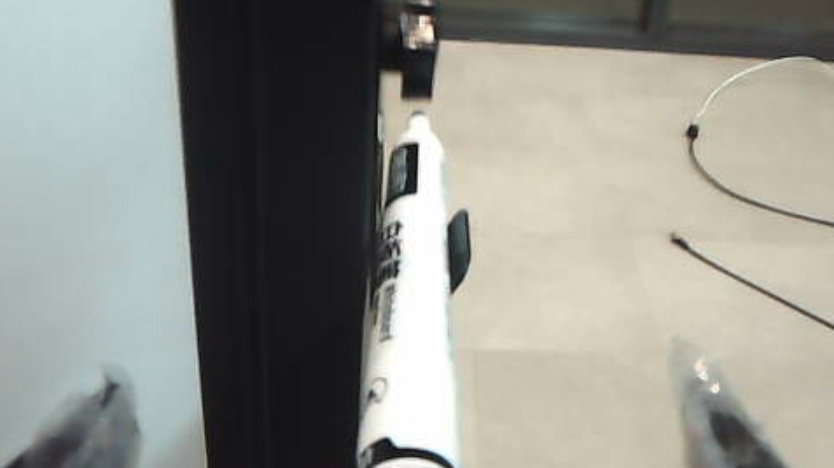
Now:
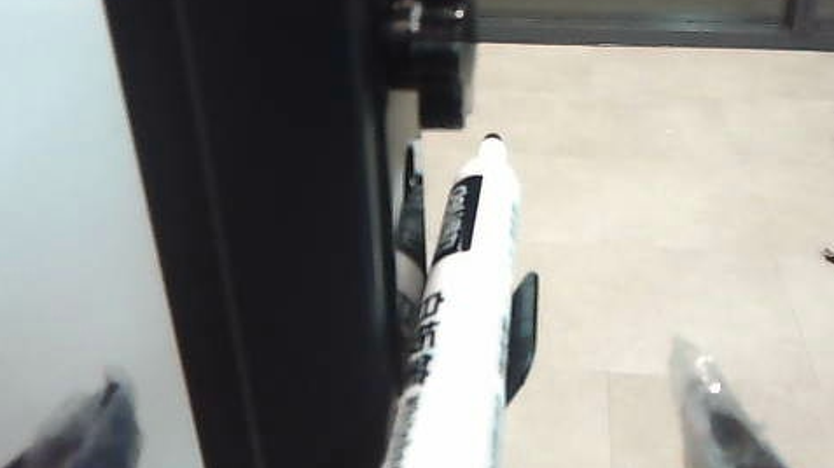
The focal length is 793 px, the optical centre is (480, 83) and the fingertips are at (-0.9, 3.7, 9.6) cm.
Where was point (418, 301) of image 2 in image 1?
[381, 228]
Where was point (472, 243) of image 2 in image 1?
[418, 188]
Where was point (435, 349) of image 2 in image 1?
[401, 257]
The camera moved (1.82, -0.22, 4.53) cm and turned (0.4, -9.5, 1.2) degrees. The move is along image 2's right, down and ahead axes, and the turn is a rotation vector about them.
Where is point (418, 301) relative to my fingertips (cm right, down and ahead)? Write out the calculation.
Same point in image 1: (381, 228)
Lens distortion: small
Without the rotation = (381, 228) rotated by (-0.4, 9.5, -1.2) degrees = (516, 233)
Parallax in x = 516 - 418 = 98 px
Pixels from centre = 516 - 480 = 36 px
Depth = (focal length · move right - pixels from centre · move ahead) / parallax = (793 · 1.82 - 36 · 4.53) / 98 = (1443.26 - 163.08) / 98 = 1280.18 / 98 = 13.1 cm
Right of the camera = (x - centre x) · depth / focal length = (418 - 480) · 13.1 / 793 = -1.0 cm
Down from the camera = (y - centre y) · depth / focal length = (301 - 83) · 13.1 / 793 = 3.6 cm
From the fingertips = (right, down, depth) - fingertips = (-1.0, 3.6, 13.1) - (-0.9, 3.7, 9.6) = (-0.1, -0.1, 3.5) cm
Would closing now pinch that exact spot? no
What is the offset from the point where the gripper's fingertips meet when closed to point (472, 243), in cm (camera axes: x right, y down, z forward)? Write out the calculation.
Same point in image 1: (418, 188)
Lens distortion: small
Without the rotation = (418, 188) rotated by (-0.4, 9.5, -1.2) degrees = (552, 194)
Parallax in x = 552 - 472 = 80 px
Pixels from centre = 552 - 480 = 72 px
Depth = (focal length · move right - pixels from centre · move ahead) / parallax = (793 · 1.82 - 72 · 4.53) / 80 = (1443.26 - 326.16) / 80 = 1117.1 / 80 = 14.0 cm
Right of the camera = (x - centre x) · depth / focal length = (472 - 480) · 14.0 / 793 = -0.1 cm
Down from the camera = (y - centre y) · depth / focal length = (243 - 83) · 14.0 / 793 = 2.8 cm
From the fingertips = (right, down, depth) - fingertips = (-0.1, 2.8, 14.0) - (-0.9, 3.7, 9.6) = (0.8, -0.9, 4.4) cm
Would closing now pinch that exact spot? no
